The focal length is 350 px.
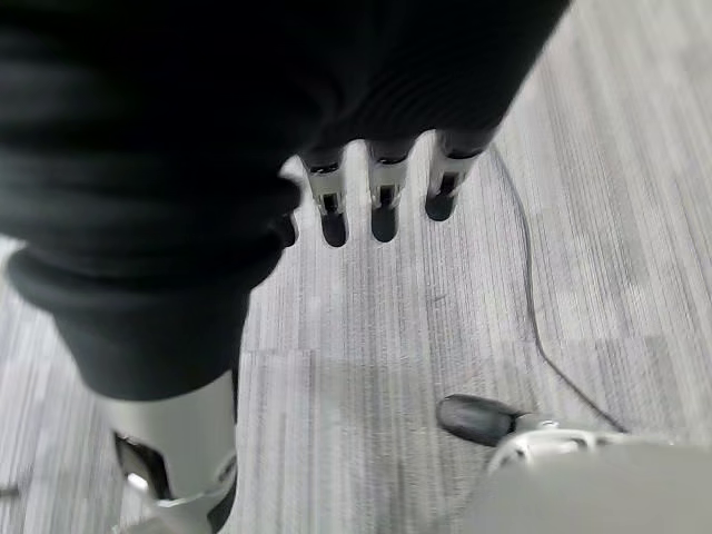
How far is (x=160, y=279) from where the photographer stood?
0.321ft

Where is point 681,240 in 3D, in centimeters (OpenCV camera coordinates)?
(56.6, -7.2, 57.5)

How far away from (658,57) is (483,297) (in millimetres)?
586

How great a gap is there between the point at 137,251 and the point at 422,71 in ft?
0.297

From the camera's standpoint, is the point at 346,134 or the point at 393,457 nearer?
the point at 346,134

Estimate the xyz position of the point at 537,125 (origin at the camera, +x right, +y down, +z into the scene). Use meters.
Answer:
(0.375, -0.299, 0.660)

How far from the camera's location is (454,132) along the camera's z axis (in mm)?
141

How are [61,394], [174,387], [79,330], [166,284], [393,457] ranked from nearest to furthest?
[166,284] → [79,330] → [174,387] → [393,457] → [61,394]

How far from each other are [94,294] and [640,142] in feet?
2.774

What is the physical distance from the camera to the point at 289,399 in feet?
2.064

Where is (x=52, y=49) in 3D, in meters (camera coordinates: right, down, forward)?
(-0.076, -0.063, 0.093)

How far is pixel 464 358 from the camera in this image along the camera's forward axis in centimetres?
59.4

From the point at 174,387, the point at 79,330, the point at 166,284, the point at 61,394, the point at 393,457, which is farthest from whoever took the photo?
the point at 61,394

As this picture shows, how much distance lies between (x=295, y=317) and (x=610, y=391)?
528 mm

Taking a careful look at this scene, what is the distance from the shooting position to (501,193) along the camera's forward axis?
2.102ft

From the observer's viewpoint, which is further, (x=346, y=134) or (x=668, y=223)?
(x=668, y=223)

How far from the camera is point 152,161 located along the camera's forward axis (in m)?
0.092

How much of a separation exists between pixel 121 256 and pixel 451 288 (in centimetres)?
59.2

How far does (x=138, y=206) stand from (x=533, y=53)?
0.118 metres

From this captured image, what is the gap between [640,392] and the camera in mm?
544

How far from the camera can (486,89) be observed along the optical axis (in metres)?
0.115

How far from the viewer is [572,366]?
0.566 meters

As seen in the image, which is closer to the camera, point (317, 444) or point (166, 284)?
point (166, 284)
